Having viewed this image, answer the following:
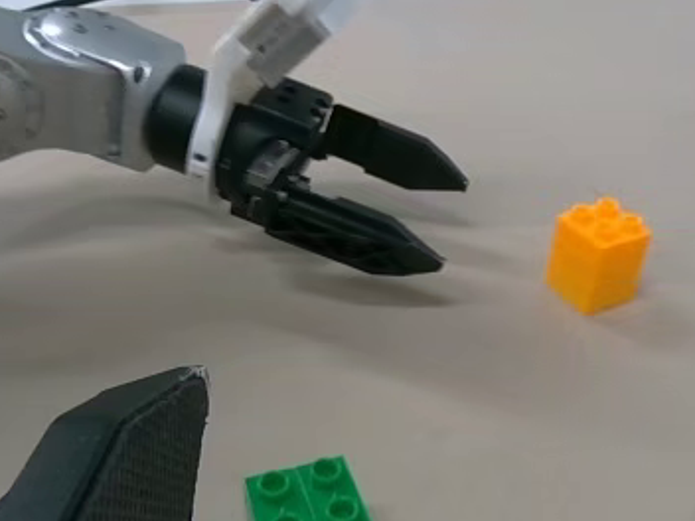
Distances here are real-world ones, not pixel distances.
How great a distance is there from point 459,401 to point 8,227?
23.8 cm

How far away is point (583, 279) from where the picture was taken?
35.1cm

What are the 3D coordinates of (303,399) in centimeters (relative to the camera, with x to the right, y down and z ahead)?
(-1.6, 5.3, 30.1)

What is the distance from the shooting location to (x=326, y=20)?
32.0cm

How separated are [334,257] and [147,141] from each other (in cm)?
9.7

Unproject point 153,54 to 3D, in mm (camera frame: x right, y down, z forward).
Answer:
(-82, -89, 352)

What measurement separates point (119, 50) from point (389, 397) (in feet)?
0.608

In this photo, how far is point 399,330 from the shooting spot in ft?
1.115

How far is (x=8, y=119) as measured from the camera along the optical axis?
0.329 metres

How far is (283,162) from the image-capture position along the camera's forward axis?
13.45 inches

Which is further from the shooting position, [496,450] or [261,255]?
[261,255]

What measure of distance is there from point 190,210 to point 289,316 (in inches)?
4.04

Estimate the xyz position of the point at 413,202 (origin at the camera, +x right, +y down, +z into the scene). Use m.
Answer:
(0.038, -0.032, 0.433)

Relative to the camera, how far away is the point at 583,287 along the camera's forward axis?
0.352 metres

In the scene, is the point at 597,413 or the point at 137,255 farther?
the point at 137,255

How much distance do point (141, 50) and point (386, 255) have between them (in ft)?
0.451

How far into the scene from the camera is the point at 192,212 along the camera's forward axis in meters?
0.412

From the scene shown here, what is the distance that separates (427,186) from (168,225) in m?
0.132

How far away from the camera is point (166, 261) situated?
0.374 metres

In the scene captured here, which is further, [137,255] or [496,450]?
[137,255]

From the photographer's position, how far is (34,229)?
39.4 cm
